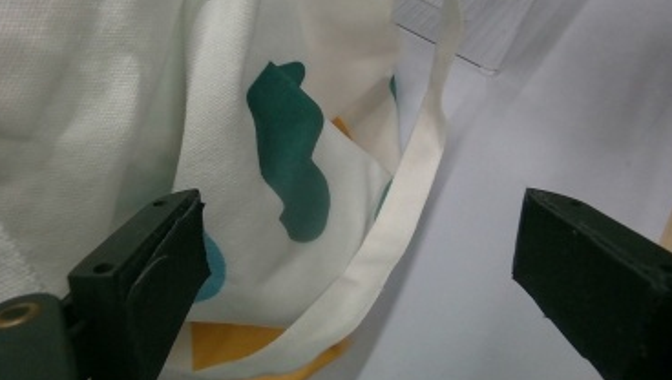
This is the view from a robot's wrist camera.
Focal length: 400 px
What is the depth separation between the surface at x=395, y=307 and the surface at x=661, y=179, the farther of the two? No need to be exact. 6cm
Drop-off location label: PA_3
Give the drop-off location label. PA_3
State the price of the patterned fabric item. Can't tell from the photo.
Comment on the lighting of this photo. Rather dim, with soft shadows.
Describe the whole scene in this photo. A white fabric item with green, blue and orange patches and a pale strap lies on a light grey-white surface. Dark gripper jaws show at the left and right edges. Part of a clear or pale flat object is visible near the top.
